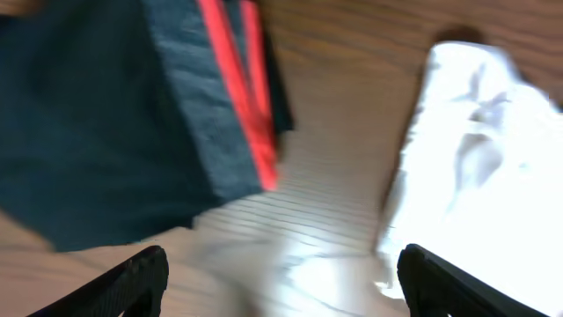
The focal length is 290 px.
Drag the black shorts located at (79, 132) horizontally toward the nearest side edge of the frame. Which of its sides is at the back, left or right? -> Right.
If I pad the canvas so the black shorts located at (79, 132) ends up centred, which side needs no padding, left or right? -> Right.
